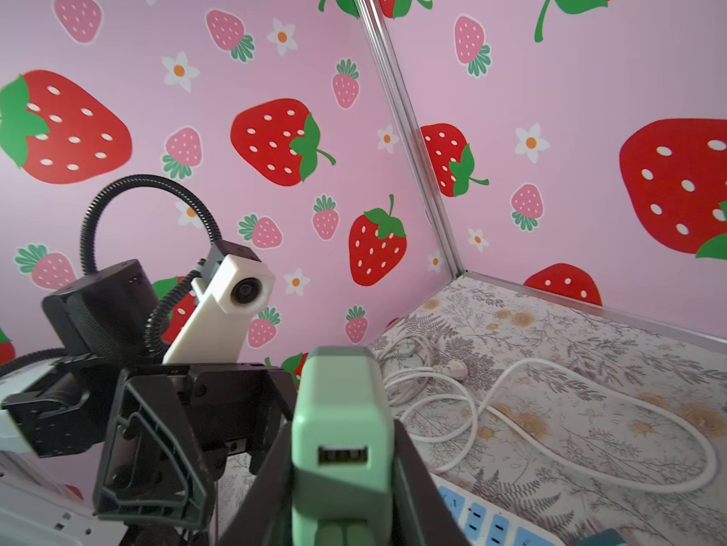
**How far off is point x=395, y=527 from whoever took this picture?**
0.081 metres

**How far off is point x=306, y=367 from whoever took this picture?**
0.097 metres

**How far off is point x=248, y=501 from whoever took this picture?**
0.066 metres

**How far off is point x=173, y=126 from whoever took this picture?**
0.554 metres

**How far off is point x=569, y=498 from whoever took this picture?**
0.360 metres

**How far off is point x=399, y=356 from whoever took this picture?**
0.660 metres

